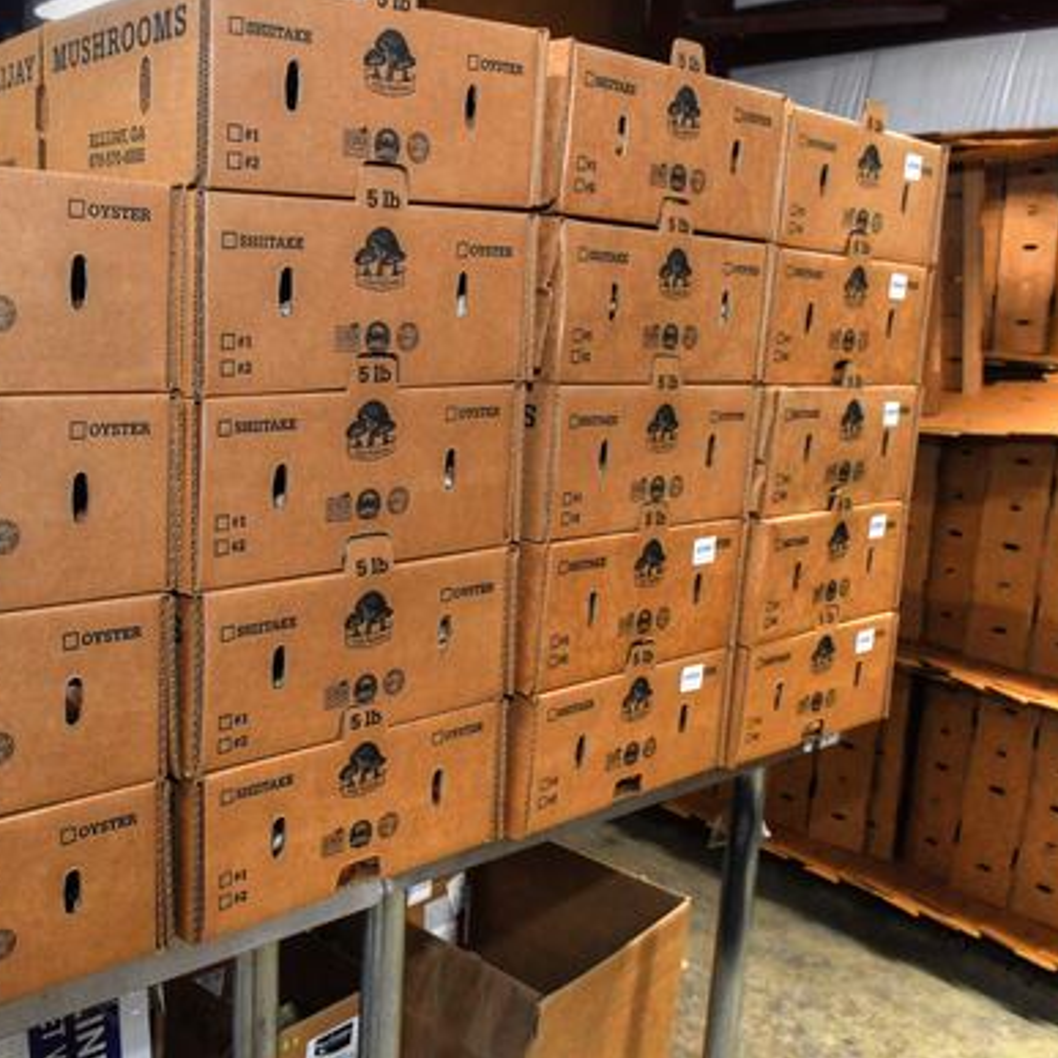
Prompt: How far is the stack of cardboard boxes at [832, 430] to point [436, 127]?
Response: around 66 cm

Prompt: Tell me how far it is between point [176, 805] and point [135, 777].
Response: around 5 cm

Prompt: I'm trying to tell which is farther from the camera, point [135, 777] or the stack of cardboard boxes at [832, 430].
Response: the stack of cardboard boxes at [832, 430]

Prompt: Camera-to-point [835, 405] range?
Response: around 165 cm

